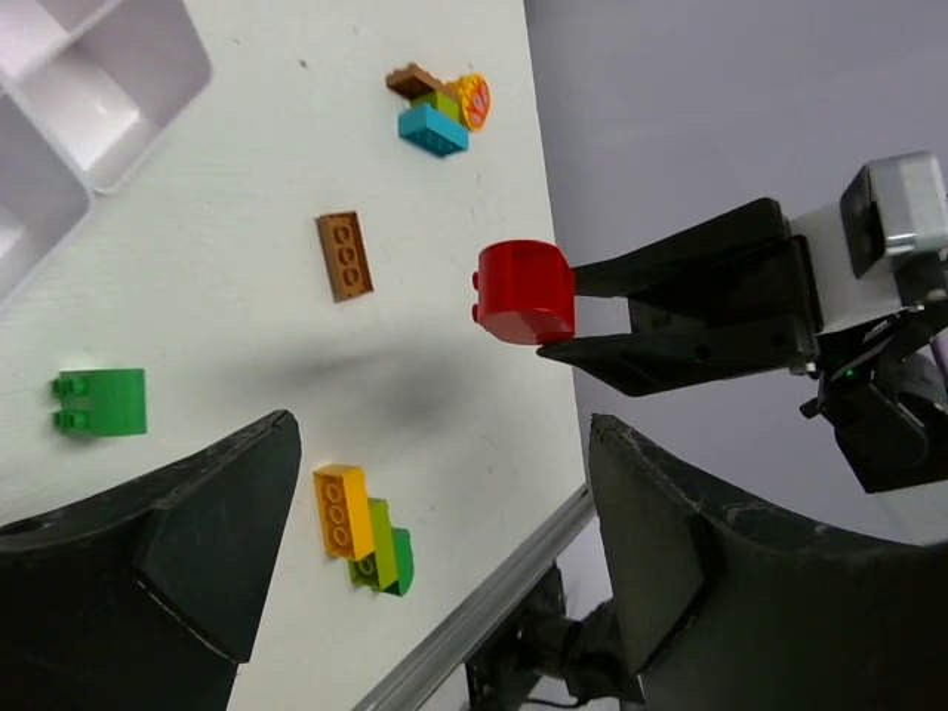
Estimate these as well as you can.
Zoomed in at the top of this image and scrolling down, which of the brown lego located at 341,233 or the green lego located at 99,400 comes into view first?
=> the brown lego
In the OpenGL convention, where the camera looks down the negative z axis, which object has the more negative z value, the blue lego located at 425,126 or the green lego located at 99,400?
=> the blue lego
If the items were listed from top to bottom as they appear in the image, would the green brick located at 376,571 come after the brown lego located at 341,233?
=> yes
To slide the green lego located at 99,400 toward the centre of the photo, which side of it should you push on, right or left?
=> left
To find the green lego located at 99,400 in the image after spotting the brown lego located at 341,233, should I look left or right?
=> left
